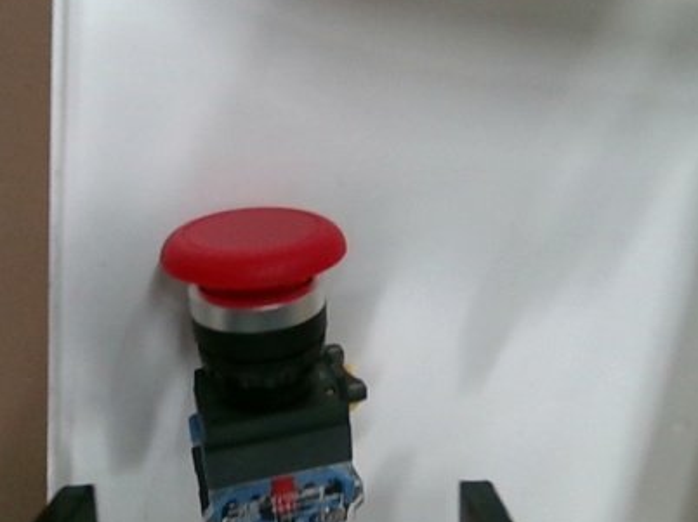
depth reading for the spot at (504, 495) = 8.2 in
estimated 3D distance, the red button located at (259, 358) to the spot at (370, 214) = 1.8 in
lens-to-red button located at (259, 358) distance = 5.4 in
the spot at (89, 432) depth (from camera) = 6.2 in
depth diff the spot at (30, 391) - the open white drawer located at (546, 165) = 5.1 in
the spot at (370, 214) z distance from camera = 6.4 in
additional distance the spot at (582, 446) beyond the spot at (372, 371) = 1.4 in
